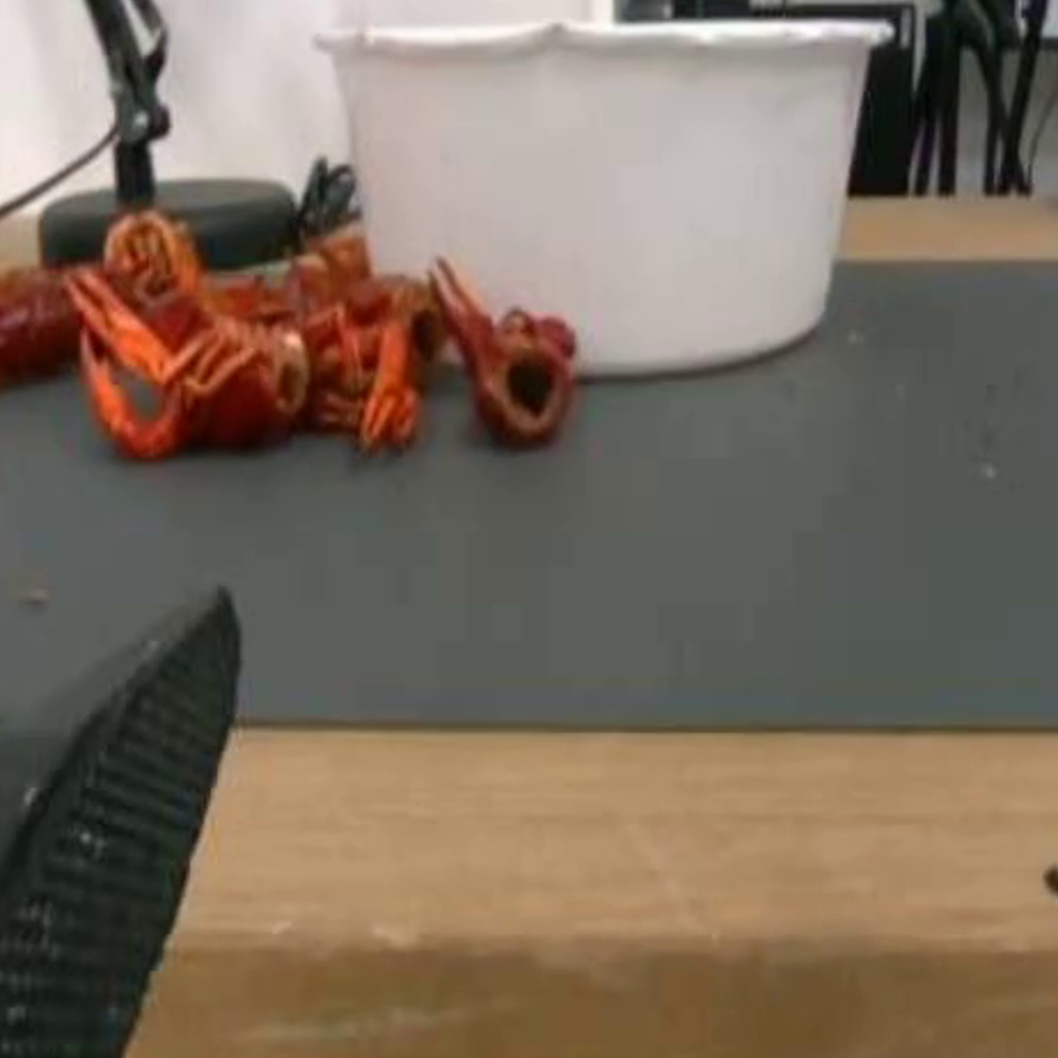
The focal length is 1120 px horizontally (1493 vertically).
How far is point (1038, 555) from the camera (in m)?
0.27
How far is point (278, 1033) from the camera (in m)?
0.17
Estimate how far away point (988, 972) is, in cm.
16.0
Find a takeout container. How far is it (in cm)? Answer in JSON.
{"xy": [637, 182], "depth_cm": 36.7}
